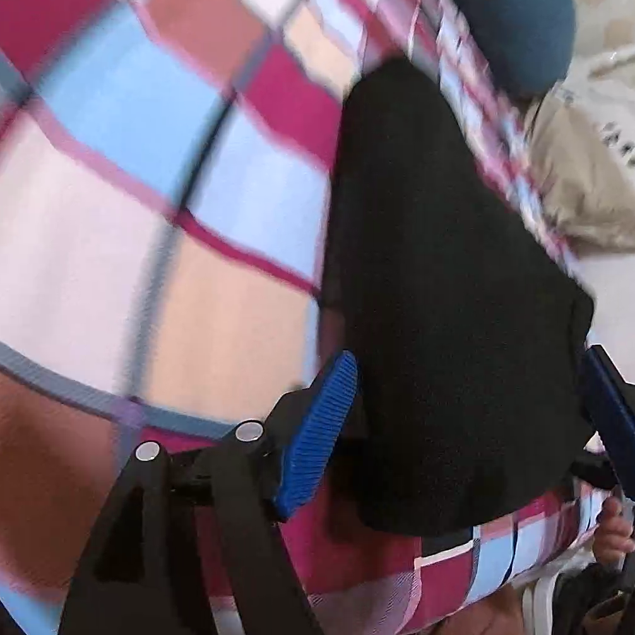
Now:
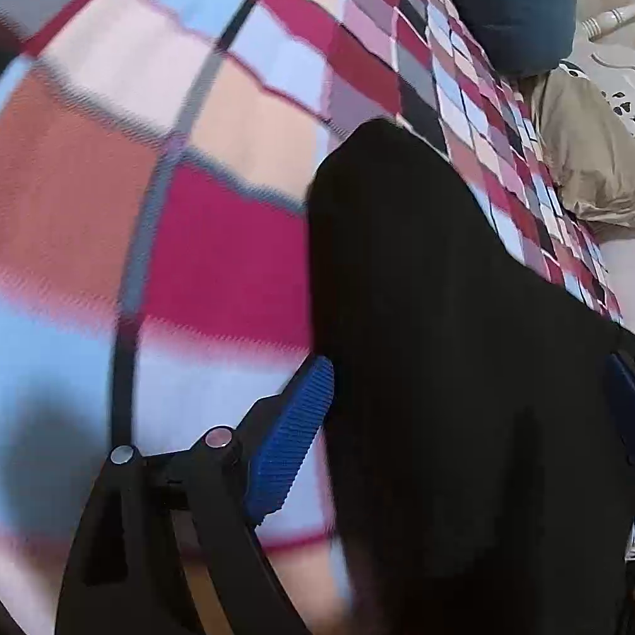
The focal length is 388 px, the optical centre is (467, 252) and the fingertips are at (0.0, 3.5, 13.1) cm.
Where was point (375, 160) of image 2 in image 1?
[397, 79]
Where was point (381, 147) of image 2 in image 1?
[400, 74]
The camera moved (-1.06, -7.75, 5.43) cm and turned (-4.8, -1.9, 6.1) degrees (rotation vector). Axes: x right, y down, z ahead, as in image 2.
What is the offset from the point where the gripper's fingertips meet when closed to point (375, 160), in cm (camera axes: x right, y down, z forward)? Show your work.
Same point in image 1: (397, 79)
Lens distortion: too large to triangulate
Depth ≈ 14.6 cm
Right of the camera ≈ -3.6 cm
Down from the camera ≈ -3.6 cm
Offset = (right, down, depth) − fingertips = (-3.6, -3.6, 14.6) − (0.0, 3.5, 13.1) = (-3.6, -7.1, 1.5) cm
Between the fingers? no
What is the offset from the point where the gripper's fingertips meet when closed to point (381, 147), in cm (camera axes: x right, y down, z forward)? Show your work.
Same point in image 1: (400, 74)
Lens distortion: too large to triangulate
Depth ≈ 15.0 cm
Right of the camera ≈ -3.5 cm
Down from the camera ≈ -4.3 cm
Offset = (right, down, depth) − fingertips = (-3.5, -4.3, 15.0) − (0.0, 3.5, 13.1) = (-3.5, -7.8, 1.9) cm
Between the fingers? no
